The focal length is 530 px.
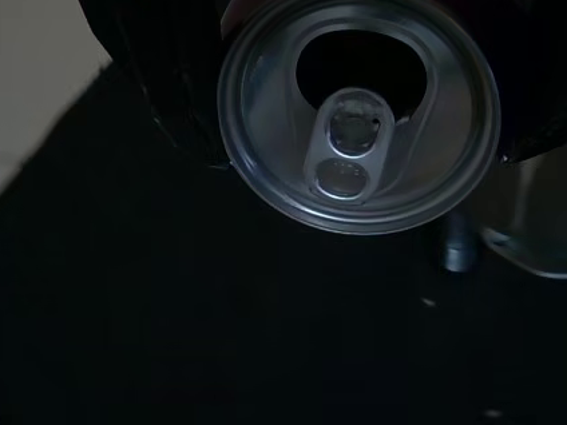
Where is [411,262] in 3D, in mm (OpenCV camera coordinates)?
(148, 58, 603)

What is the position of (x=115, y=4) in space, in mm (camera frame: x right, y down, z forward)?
(-21, -27, 70)

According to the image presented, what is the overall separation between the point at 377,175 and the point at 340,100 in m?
0.015

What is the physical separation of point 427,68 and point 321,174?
0.024m

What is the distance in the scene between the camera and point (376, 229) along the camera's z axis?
0.336 feet

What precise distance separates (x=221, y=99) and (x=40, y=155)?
2.030ft

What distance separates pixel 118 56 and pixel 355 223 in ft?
0.167

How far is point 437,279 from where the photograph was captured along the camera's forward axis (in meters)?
0.602

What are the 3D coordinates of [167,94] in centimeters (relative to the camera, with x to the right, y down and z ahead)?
(-1.7, -1.8, 8.1)

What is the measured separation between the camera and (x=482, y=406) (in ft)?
1.924

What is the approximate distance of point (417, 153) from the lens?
0.092 metres

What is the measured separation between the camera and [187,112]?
3.37 inches

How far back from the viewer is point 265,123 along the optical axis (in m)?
0.094

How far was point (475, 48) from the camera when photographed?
0.077 meters

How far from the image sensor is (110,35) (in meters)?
0.073

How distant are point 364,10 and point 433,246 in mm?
557

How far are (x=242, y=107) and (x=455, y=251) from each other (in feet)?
1.823

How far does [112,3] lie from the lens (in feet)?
0.228
